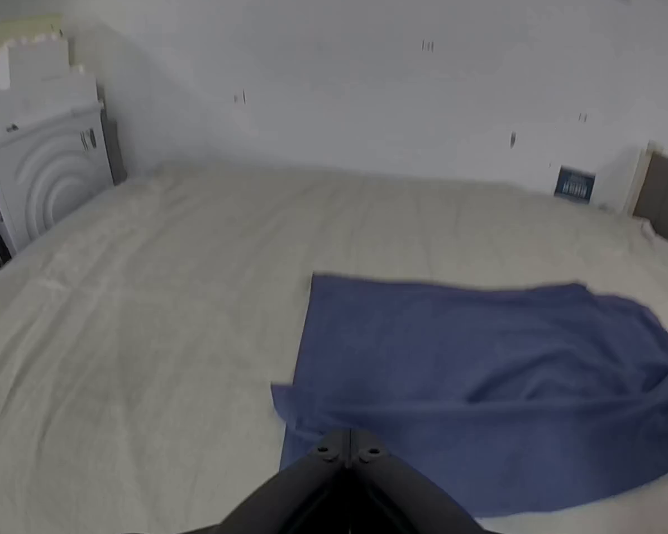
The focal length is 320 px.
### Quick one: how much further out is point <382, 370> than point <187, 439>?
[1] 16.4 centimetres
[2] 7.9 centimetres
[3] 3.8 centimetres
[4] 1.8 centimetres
2

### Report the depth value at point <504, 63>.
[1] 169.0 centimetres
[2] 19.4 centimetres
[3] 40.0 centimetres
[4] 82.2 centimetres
4

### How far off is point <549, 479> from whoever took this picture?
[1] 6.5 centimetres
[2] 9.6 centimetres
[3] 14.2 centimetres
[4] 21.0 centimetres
4

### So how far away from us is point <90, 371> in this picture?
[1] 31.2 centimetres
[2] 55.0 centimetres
1

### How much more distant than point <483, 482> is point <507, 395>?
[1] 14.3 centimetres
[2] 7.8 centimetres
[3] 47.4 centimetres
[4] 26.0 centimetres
2

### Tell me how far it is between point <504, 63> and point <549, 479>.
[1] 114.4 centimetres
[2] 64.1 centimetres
1

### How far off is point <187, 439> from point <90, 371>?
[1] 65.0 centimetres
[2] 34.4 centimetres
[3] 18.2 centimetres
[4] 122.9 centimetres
3

